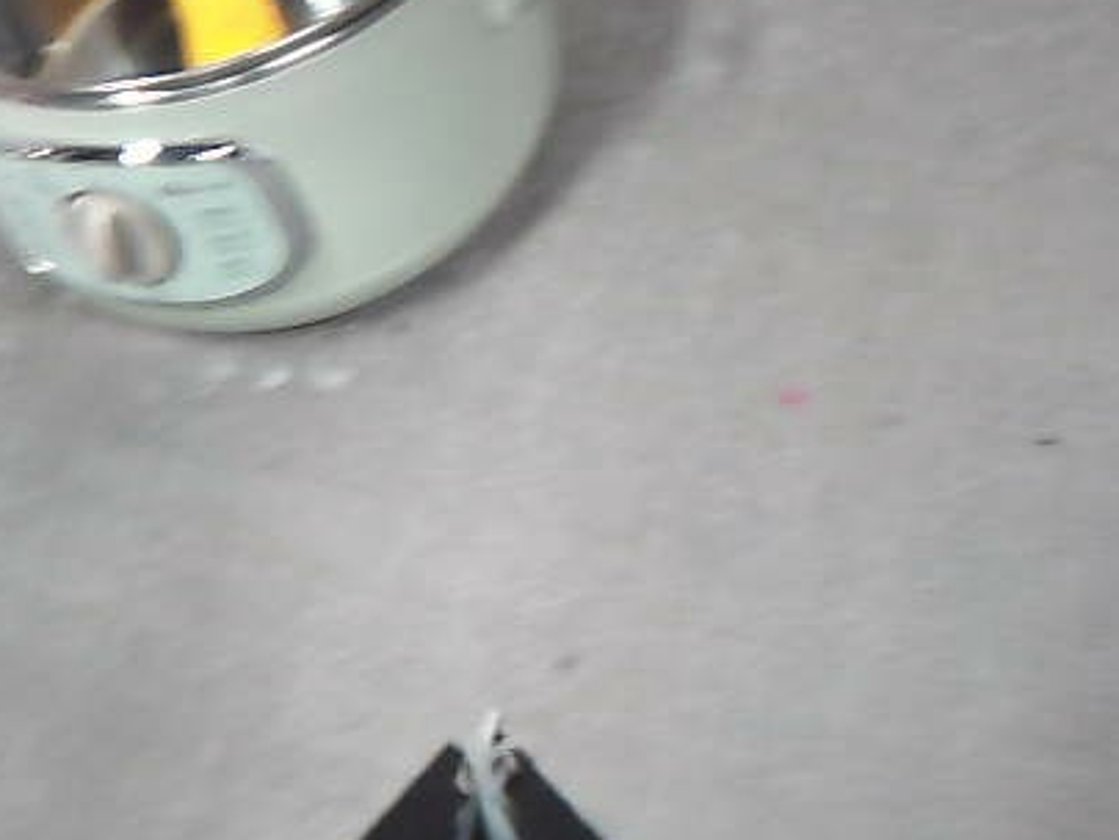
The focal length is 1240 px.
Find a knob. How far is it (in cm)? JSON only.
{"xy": [122, 239], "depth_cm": 43.0}
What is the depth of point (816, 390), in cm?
46.1
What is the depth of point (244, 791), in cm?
42.2
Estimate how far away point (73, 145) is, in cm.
40.9
